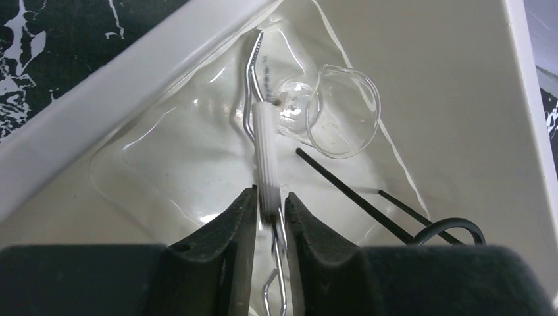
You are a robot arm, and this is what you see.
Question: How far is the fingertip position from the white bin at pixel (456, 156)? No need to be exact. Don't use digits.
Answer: Five inches.

